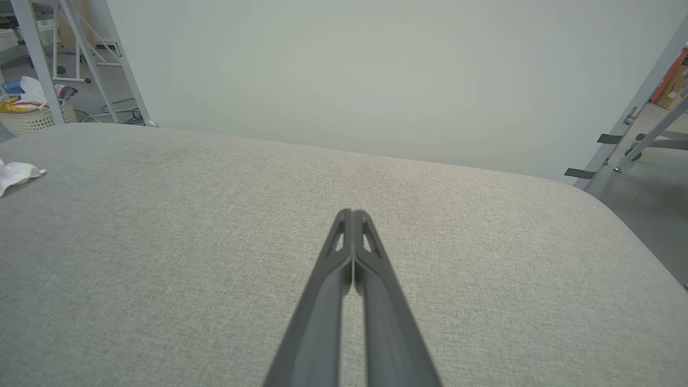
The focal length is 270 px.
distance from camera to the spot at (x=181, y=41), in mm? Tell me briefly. From the viewpoint of this photo, the spot at (x=181, y=41) is 609 millimeters away.
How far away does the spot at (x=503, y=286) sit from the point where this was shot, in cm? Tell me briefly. In this image, the depth of the spot at (x=503, y=286) is roughly 25.2 centimeters.
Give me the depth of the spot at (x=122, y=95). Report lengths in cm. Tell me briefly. From where the picture was taken, the spot at (x=122, y=95) is about 157.4 centimeters away.
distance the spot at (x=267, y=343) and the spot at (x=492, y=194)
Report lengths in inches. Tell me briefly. The straight-line distance between the spot at (x=267, y=343) and the spot at (x=492, y=194) is 13.5 inches.
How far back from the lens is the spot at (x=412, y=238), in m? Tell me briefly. The depth of the spot at (x=412, y=238) is 0.290 meters.
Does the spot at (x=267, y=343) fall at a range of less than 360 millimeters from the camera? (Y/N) Y
